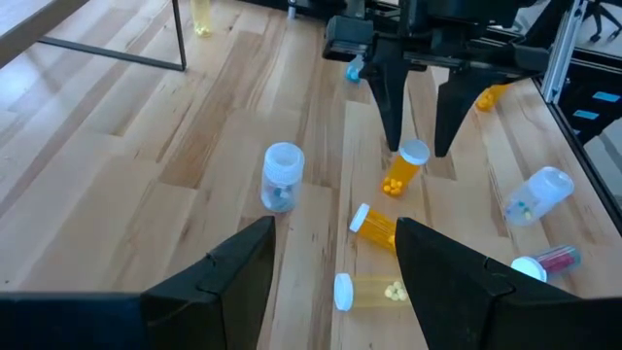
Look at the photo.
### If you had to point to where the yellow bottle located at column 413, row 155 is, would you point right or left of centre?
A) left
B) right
B) right

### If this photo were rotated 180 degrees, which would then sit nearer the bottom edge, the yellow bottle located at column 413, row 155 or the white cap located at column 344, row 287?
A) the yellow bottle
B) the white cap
A) the yellow bottle

